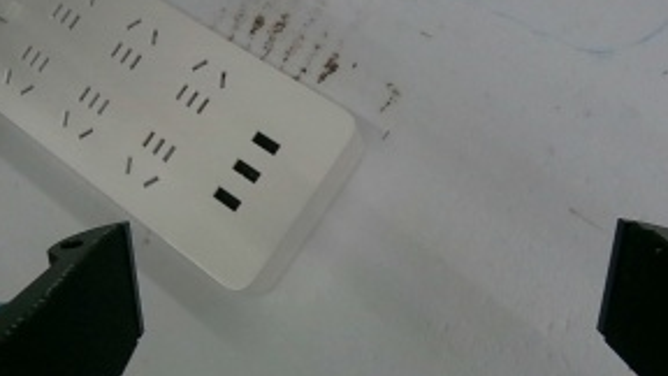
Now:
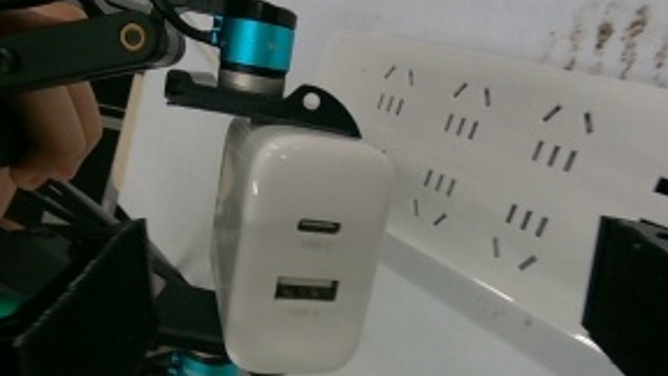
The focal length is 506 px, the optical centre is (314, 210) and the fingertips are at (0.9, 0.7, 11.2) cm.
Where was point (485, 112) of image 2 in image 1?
[149, 50]
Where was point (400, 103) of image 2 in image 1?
[76, 18]
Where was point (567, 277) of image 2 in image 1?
[179, 198]
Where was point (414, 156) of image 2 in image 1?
[76, 71]
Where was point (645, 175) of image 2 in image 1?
[250, 128]
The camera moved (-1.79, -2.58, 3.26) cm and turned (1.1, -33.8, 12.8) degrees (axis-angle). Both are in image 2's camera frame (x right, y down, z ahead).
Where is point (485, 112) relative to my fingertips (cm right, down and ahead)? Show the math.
In image 1: (149, 50)
Lens distortion: small
With the camera's turn undone = (149, 50) rotated by (-1.1, 33.8, -12.8) degrees = (424, 71)
Parallax in x = 424 - 485 = -61 px
Pixels from centre = 424 - 314 = 110 px
Depth = (focal length · move right - pixels from centre · move ahead) / parallax = (506 · (-1.79) - 110 · 3.26) / (-61) = (-905.74 - 358.6) / (-61) = -1264.34 / (-61) = 20.7 cm
Right of the camera = (x - centre x) · depth / focal length = (485 - 314) · 20.7 / 506 = 7.0 cm
Down from the camera = (y - centre y) · depth / focal length = (112 - 210) · 20.7 / 506 = -4.0 cm
From the fingertips = (right, down, depth) - fingertips = (7.0, -4.0, 20.7) - (0.9, 0.7, 11.2) = (6.1, -4.7, 9.5) cm
Would closing now pinch that exact spot? no
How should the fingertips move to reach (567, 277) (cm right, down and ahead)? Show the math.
In image 1: (179, 198)
Lens distortion: small
With the camera's turn undone = (179, 198) rotated by (-1.1, 33.8, -12.8) degrees = (486, 204)
Parallax in x = 486 - 567 = -81 px
Pixels from centre = 486 - 314 = 172 px
Depth = (focal length · move right - pixels from centre · move ahead) / parallax = (506 · (-1.79) - 172 · 3.26) / (-81) = (-905.74 - 560.72) / (-81) = -1466.46 / (-81) = 18.1 cm
Right of the camera = (x - centre x) · depth / focal length = (567 - 314) · 18.1 / 506 = 9.1 cm
Down from the camera = (y - centre y) · depth / focal length = (277 - 210) · 18.1 / 506 = 2.4 cm
From the fingertips = (right, down, depth) - fingertips = (9.1, 2.4, 18.1) - (0.9, 0.7, 11.2) = (8.2, 1.7, 6.9) cm
Would closing now pinch that exact spot? no
